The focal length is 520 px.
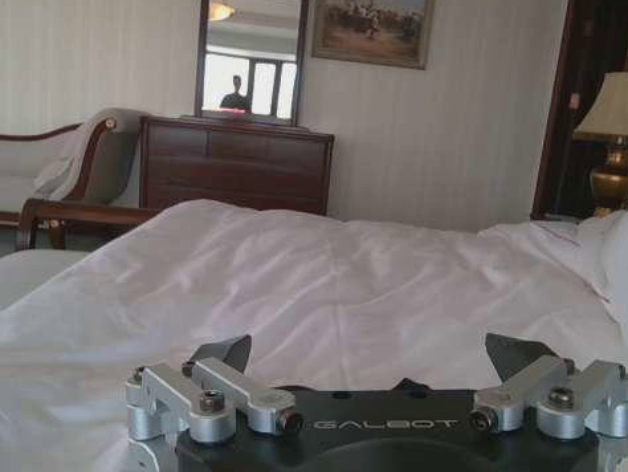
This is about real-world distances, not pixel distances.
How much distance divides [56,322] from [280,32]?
3.137m

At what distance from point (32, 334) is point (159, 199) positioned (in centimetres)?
266.8

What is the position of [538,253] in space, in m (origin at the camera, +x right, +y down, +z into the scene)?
(0.643, 0.051, 1.464)

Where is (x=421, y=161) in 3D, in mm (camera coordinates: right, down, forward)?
(773, -536, 3694)

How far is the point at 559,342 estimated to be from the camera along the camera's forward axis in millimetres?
819

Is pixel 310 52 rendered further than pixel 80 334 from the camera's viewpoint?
Yes

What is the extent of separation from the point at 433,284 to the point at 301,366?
0.483 metres

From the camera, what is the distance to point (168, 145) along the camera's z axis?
10.326 feet

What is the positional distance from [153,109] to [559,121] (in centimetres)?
278.5

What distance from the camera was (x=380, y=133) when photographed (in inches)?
143.58

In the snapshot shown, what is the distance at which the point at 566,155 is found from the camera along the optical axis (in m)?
3.507

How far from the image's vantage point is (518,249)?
1495 mm

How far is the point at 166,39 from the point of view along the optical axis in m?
3.470

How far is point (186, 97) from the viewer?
11.657ft

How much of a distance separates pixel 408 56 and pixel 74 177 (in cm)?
225.0

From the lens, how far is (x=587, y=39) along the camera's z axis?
3.356 metres

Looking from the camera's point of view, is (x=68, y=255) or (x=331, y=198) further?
(x=331, y=198)

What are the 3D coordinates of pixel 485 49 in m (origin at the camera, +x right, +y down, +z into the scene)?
(1.195, -1.298, 3.550)

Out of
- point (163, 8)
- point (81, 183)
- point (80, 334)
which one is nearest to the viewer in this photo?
point (80, 334)

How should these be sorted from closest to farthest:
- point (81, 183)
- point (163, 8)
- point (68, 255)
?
point (68, 255) → point (81, 183) → point (163, 8)

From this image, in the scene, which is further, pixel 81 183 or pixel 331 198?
pixel 331 198

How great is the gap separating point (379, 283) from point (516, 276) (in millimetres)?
337

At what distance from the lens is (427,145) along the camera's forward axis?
12.055ft
